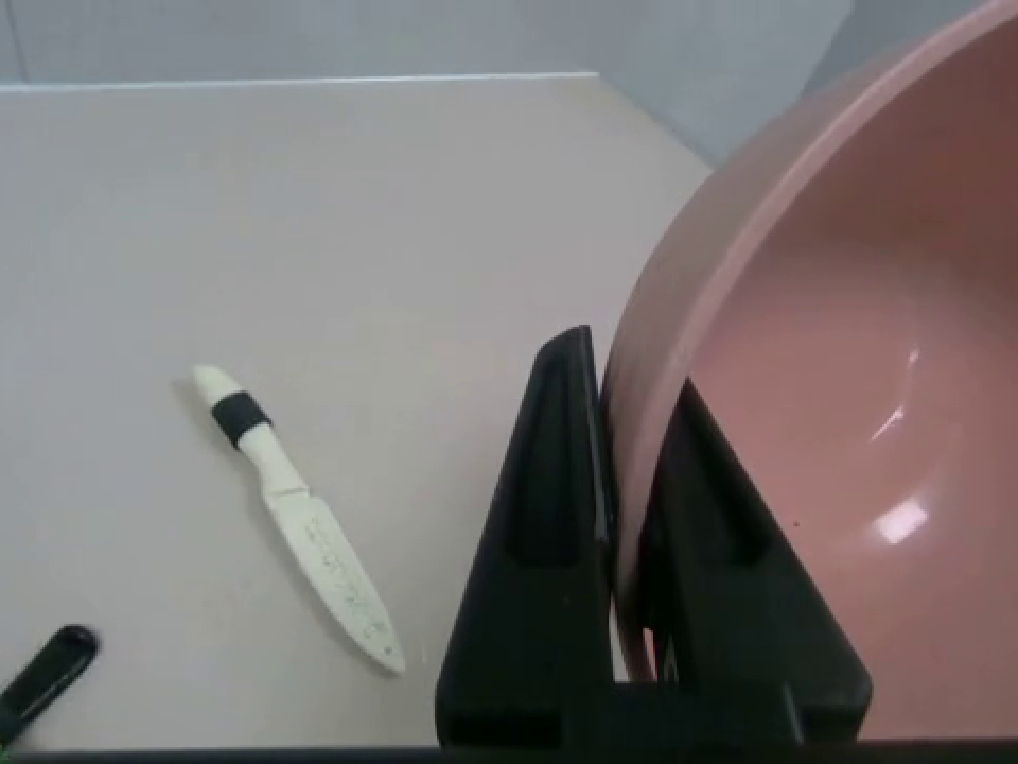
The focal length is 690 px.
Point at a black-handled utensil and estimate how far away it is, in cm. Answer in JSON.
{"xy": [39, 680], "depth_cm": 25.2}
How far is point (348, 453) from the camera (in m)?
0.370
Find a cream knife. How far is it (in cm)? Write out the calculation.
Pixel: (297, 521)
Endpoints: (216, 368), (393, 673)
Size in pixels = sqrt((393 - 216)^2 + (673 - 368)^2) = 353 px
Actual size ≈ 17.6 cm
Distance from the camera = focal length * actual size / size in pixels = 690 * 17.6 / 353 = 34.4 cm
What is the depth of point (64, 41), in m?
0.442
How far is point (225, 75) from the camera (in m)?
0.521
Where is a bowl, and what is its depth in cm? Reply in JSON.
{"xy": [940, 383], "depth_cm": 16.2}
